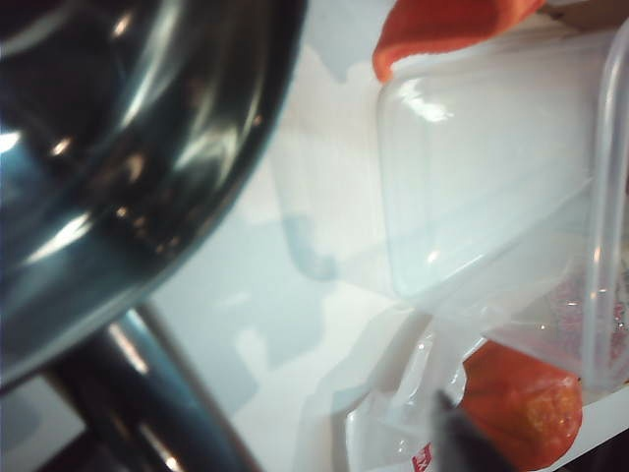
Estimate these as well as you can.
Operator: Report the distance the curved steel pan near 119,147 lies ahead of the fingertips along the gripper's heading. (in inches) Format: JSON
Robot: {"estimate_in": 2.8}
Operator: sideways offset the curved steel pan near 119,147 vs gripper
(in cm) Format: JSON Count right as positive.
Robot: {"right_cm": -5.5}
